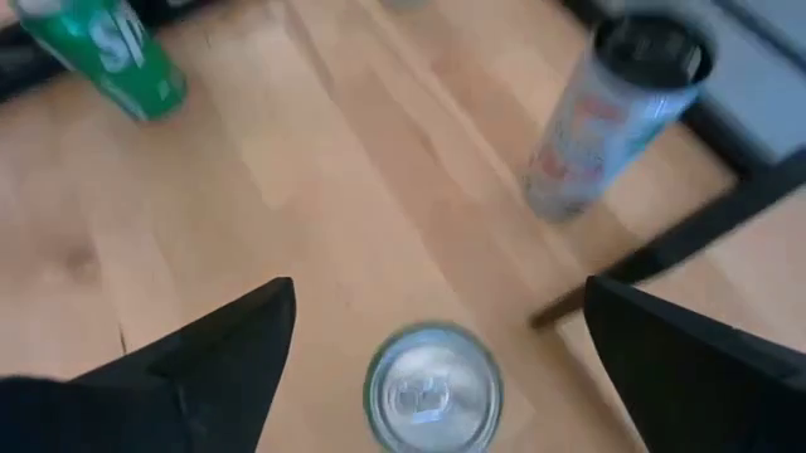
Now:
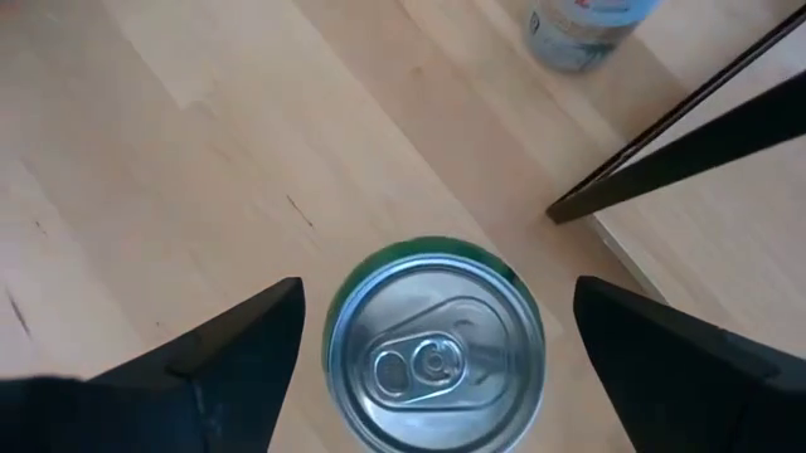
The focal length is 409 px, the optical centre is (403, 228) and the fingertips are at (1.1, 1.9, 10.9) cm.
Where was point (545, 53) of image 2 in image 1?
[537, 204]
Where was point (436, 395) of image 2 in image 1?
[431, 413]
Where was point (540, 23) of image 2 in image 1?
[532, 183]
